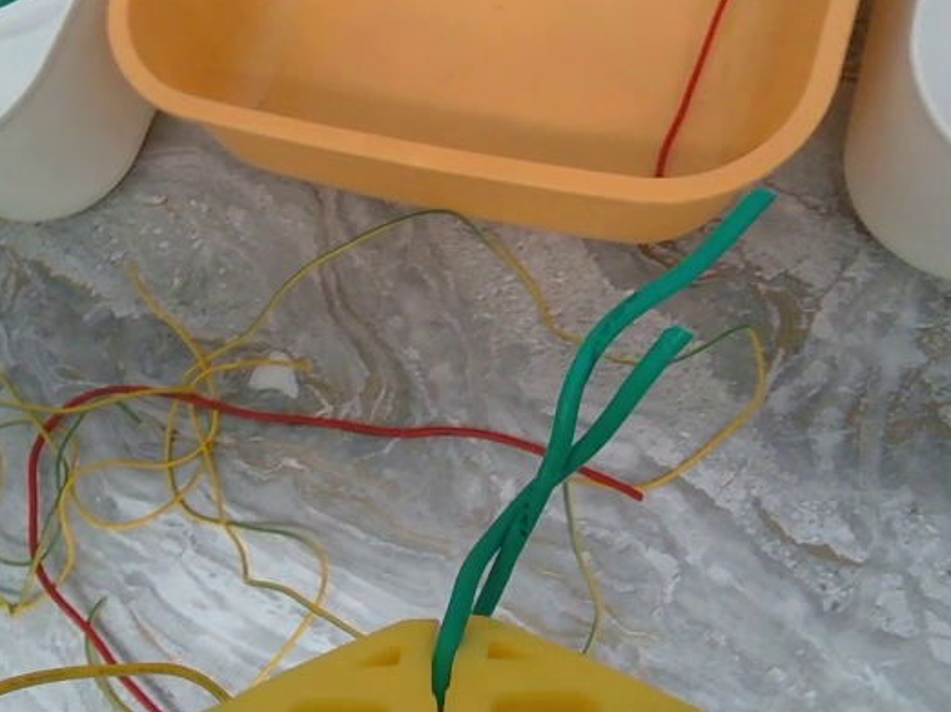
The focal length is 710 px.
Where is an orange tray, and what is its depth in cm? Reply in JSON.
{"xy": [485, 82], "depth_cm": 29.9}
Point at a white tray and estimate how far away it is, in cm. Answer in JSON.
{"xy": [6, 115], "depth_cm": 24.5}
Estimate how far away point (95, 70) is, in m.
0.27
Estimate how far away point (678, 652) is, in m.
0.24
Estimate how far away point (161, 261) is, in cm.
31.0
